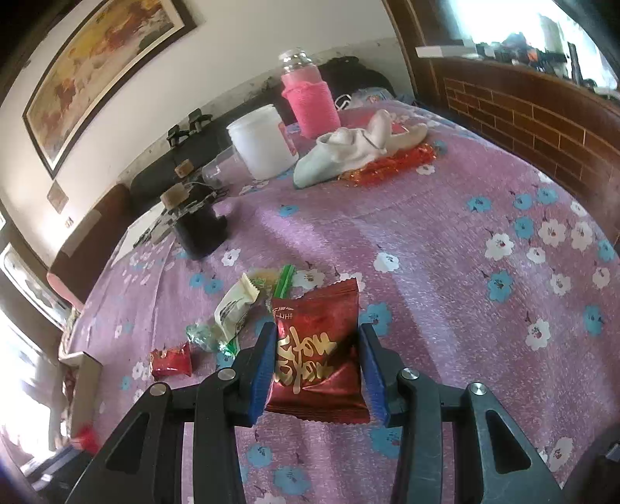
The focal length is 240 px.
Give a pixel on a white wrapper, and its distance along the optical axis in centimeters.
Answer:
[236, 306], 16.8 centimeters

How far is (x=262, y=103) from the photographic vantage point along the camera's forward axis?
1.110m

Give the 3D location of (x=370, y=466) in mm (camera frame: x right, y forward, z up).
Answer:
(28, 87, -102)

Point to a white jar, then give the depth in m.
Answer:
(261, 141), 0.304 m

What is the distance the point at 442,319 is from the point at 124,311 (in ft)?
1.315

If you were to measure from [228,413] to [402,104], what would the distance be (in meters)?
0.533

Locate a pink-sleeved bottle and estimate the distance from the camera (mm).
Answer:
(310,104), 343 mm

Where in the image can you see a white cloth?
[357, 149]

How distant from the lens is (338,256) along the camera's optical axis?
179 millimetres

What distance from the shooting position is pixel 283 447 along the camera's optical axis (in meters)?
0.108

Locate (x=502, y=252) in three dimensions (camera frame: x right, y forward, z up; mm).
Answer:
(135, 134, 10)

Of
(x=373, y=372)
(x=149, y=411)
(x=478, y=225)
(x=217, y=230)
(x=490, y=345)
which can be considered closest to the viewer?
(x=149, y=411)

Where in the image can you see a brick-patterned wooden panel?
(522, 113)

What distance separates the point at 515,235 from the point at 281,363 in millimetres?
185

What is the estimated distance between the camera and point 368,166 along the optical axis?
22.2 centimetres

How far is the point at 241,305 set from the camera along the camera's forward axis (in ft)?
0.548

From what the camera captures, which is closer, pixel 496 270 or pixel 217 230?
pixel 496 270

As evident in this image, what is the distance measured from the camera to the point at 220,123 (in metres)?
1.150

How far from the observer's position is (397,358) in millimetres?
86

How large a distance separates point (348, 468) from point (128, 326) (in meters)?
0.316

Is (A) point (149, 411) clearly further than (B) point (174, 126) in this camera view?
No

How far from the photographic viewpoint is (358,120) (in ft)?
1.226
